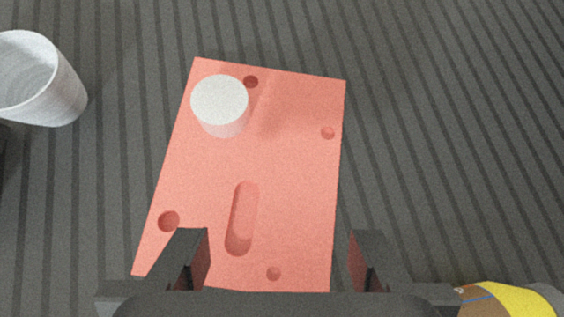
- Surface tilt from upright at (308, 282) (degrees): 90 deg
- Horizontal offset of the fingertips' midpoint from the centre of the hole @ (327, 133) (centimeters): 10.0 centimetres
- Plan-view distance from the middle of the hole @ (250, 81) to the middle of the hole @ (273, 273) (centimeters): 16.1 centimetres
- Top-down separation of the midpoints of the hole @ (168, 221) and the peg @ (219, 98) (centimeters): 9.6 centimetres
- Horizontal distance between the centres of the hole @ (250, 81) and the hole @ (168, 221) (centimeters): 13.5 centimetres
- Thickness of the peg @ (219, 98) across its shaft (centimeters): 4.3 centimetres
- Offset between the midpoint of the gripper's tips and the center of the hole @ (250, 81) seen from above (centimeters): 14.0 centimetres
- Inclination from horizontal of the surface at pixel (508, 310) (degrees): 29 deg
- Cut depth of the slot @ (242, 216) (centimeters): 0.8 centimetres
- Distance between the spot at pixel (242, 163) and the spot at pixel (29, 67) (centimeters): 19.9 centimetres
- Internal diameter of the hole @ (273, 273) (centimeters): 1.1 centimetres
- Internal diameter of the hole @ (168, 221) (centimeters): 1.7 centimetres
